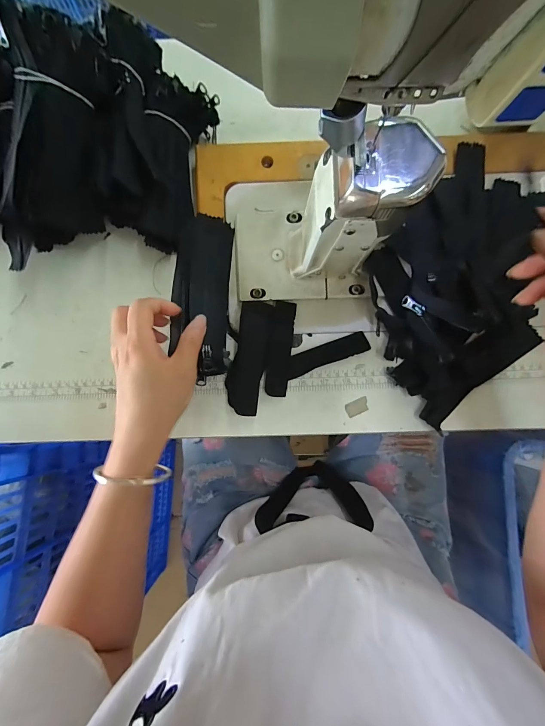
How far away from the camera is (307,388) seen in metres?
0.365

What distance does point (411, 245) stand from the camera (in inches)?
14.11

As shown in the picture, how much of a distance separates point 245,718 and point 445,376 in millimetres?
320

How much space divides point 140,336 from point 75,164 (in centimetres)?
21.5

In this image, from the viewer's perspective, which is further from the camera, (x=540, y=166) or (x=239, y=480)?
(x=239, y=480)

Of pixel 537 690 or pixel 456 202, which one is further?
pixel 456 202

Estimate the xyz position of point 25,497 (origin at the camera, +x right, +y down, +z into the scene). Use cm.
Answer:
(-36.2, 19.6, 46.5)

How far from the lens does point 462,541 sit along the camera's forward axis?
639mm

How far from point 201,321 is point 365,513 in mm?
325

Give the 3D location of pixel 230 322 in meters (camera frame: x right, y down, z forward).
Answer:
(-0.051, -0.049, 0.380)

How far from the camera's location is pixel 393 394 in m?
0.360

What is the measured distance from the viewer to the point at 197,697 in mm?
169

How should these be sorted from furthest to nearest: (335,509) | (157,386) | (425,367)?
(335,509), (425,367), (157,386)

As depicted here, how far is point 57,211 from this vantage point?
0.344m

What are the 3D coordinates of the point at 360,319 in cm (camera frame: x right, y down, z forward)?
(10.3, -5.1, 37.2)

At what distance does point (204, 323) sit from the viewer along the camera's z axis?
0.315 m

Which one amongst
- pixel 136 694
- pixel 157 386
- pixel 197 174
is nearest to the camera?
pixel 136 694

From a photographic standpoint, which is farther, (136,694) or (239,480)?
(239,480)

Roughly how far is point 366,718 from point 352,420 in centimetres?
22.9

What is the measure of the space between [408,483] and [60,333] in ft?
1.734

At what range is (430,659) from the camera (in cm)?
18.6

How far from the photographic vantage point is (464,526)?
0.626 meters

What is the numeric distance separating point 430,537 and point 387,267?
0.400 metres
